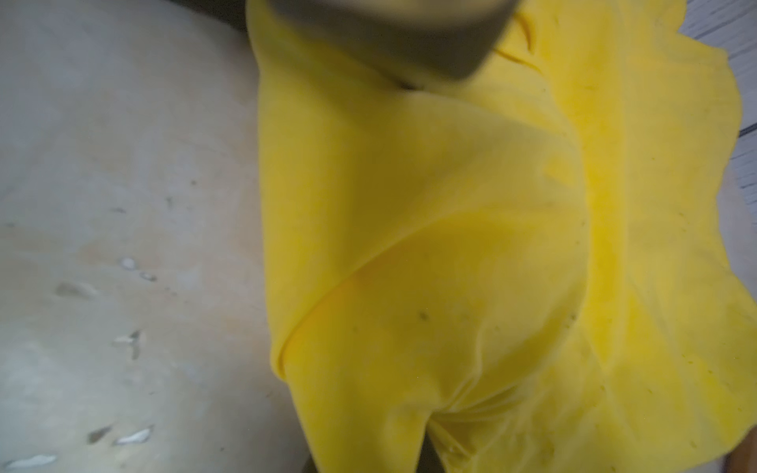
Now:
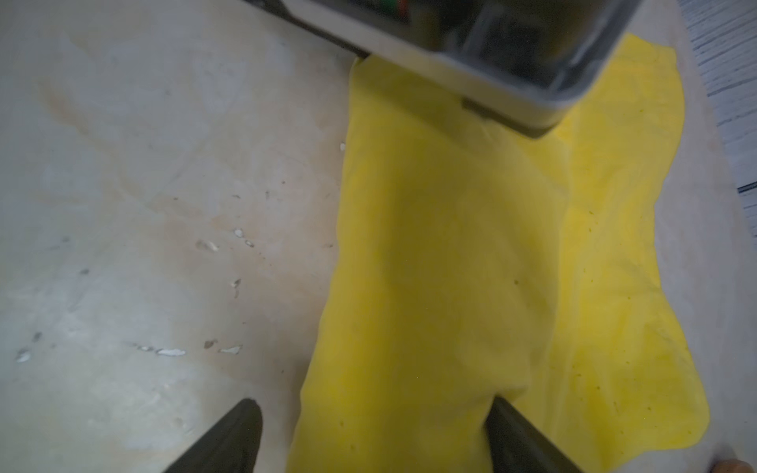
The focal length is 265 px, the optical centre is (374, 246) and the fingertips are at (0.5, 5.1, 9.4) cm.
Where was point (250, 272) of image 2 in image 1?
[156, 317]
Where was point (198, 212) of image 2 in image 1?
[55, 241]
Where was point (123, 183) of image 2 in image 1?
out of view
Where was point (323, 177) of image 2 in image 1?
[255, 168]
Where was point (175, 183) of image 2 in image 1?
[9, 201]
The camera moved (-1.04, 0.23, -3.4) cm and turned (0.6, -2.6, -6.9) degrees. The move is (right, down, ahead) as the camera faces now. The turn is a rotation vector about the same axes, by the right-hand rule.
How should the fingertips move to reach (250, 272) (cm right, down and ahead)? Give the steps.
Match in image 1: (156, 317)
Lens distortion: small
Corrected for the turn = (156, 317) rotated by (-0.6, 2.6, 6.9) degrees = (168, 292)
Parallax in x = 168 - 250 = -82 px
Pixels from centre = 168 - 374 = -206 px
Depth = (focal length * move right - pixels from centre * move ahead) / parallax = (265 * (-1.04) - (-206) * (-3.4)) / (-82) = (-275.6 - 700.4) / (-82) = -976 / (-82) = 11.9 cm
Right of the camera = (x - centre x) * depth / focal length = (250 - 374) * 11.9 / 265 = -5.6 cm
Down from the camera = (y - centre y) * depth / focal length = (272 - 246) * 11.9 / 265 = 1.2 cm
From the fingertips = (right, down, depth) - fingertips = (-5.6, 1.2, 11.9) - (0.5, 5.1, 9.4) = (-6.1, -3.9, 2.5) cm
Between the fingers? no
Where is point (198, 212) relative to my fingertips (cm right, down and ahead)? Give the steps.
Match in image 1: (55, 241)
Lens distortion: small
Corrected for the turn = (55, 241) rotated by (-0.6, 2.6, 6.9) degrees = (86, 208)
Parallax in x = 86 - 198 = -112 px
Pixels from centre = 86 - 374 = -288 px
Depth = (focal length * move right - pixels from centre * move ahead) / parallax = (265 * (-1.04) - (-288) * (-3.4)) / (-112) = (-275.6 - 979.2) / (-112) = -1254.8 / (-112) = 11.2 cm
Right of the camera = (x - centre x) * depth / focal length = (198 - 374) * 11.2 / 265 = -7.4 cm
Down from the camera = (y - centre y) * depth / focal length = (212 - 246) * 11.2 / 265 = -1.4 cm
From the fingertips = (right, down, depth) - fingertips = (-7.4, -1.4, 11.2) - (0.5, 5.1, 9.4) = (-7.9, -6.5, 1.8) cm
Between the fingers? no
